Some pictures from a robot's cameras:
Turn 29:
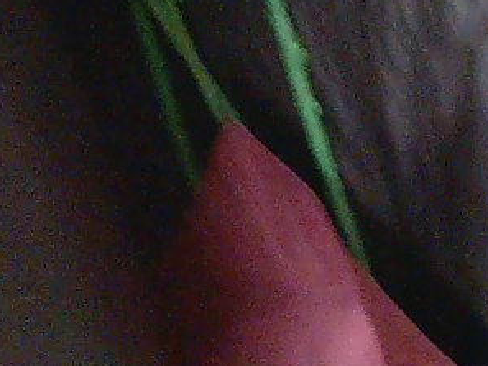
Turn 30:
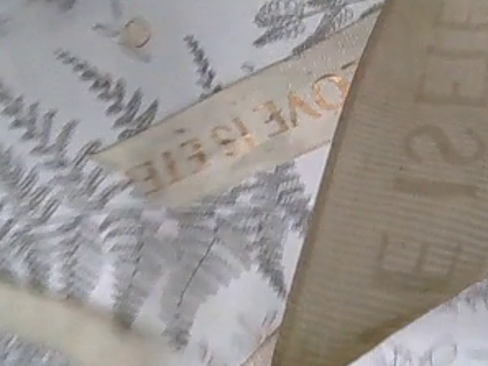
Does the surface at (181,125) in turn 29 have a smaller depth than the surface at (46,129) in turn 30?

no

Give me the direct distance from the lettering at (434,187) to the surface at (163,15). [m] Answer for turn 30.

approx. 0.104 m

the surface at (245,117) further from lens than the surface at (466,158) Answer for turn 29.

yes

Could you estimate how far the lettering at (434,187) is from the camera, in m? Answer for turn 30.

approx. 0.091 m

